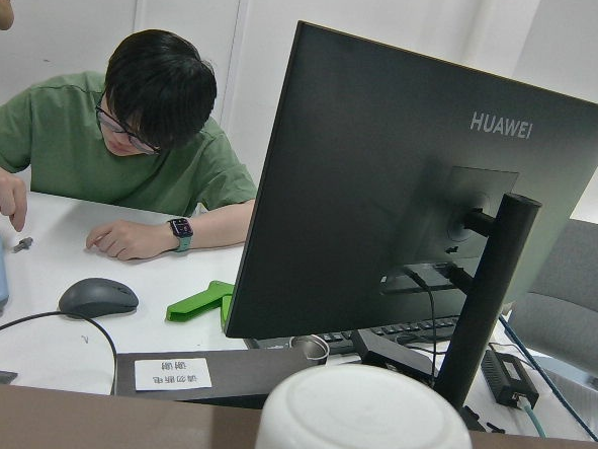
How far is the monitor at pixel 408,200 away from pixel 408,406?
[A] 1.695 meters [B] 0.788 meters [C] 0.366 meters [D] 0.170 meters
C
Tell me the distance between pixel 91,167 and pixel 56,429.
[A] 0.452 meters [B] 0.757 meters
B
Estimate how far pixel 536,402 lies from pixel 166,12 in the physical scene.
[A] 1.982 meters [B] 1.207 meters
A
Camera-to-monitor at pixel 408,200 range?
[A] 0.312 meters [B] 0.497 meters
B
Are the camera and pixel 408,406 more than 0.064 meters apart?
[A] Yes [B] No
A
